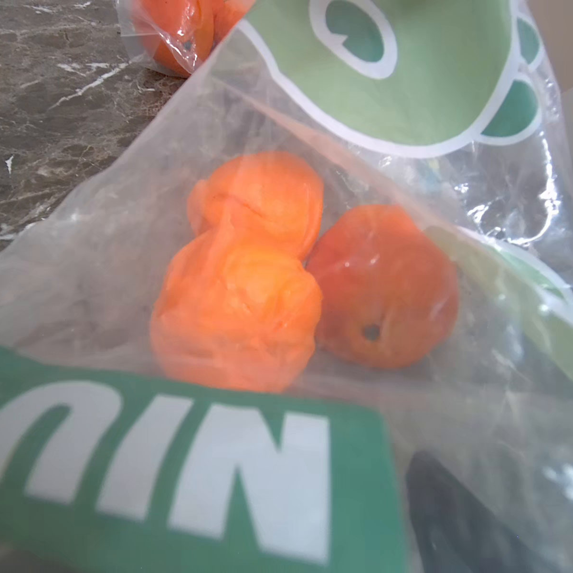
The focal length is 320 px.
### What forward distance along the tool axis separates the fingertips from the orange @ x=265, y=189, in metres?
0.062 metres

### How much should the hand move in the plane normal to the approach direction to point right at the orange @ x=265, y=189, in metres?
left: 0.002 metres, up: 0.063 metres

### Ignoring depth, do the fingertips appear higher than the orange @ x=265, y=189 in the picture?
no

